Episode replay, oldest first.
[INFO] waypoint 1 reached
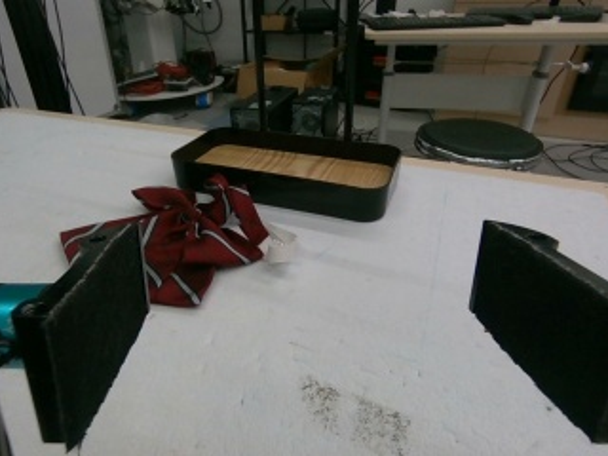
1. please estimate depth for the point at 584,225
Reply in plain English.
It's about 331 mm away.
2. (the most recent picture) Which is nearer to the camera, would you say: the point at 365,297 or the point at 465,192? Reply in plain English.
It looks like the point at 365,297 is nearer.
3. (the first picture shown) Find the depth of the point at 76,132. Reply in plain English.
I'd estimate 526 mm.
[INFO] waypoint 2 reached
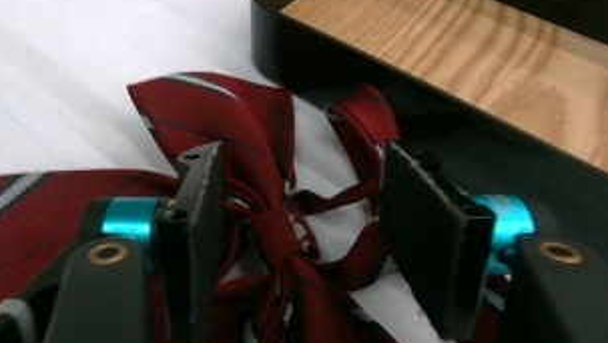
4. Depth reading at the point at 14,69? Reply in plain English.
That's 153 mm.
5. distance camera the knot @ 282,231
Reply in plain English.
It's about 100 mm away.
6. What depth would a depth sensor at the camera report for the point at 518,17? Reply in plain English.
Its depth is about 190 mm.
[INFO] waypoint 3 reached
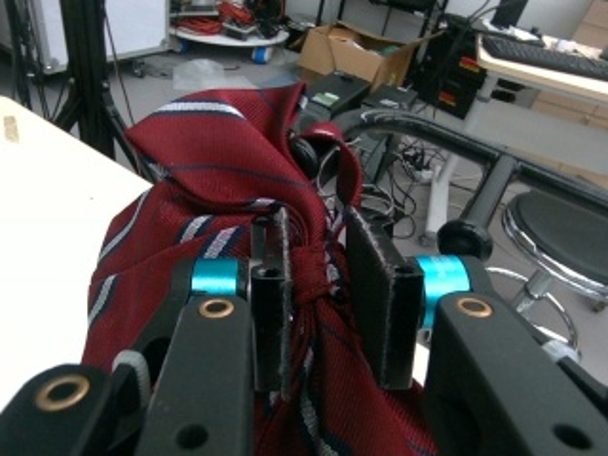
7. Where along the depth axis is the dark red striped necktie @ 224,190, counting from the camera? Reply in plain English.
Somewhere near 120 mm.
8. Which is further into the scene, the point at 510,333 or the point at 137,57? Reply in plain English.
The point at 137,57 lies farther out.
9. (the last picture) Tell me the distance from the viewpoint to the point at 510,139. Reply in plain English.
About 1579 mm from the camera.
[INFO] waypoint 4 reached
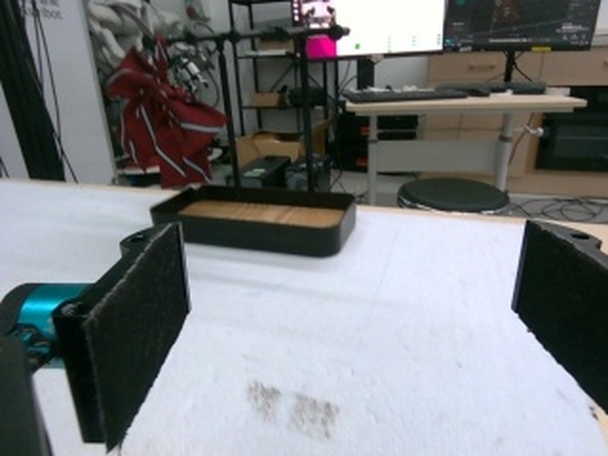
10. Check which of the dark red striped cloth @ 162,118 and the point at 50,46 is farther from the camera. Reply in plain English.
The point at 50,46 sits farther back.
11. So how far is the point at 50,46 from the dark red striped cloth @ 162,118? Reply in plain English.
That's roughly 2228 mm.
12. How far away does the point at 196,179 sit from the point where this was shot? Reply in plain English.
I'd say 440 mm.
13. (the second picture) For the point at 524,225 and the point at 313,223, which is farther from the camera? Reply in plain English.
The point at 313,223 is the more distant one.
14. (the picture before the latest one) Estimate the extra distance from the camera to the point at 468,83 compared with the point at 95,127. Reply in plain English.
1235 mm, approximately.
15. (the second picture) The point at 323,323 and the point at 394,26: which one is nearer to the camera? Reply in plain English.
That would be the point at 323,323.
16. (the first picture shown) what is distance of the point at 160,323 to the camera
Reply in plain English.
Roughly 233 mm.
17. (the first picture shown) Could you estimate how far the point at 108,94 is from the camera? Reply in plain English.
2440 mm, roughly.
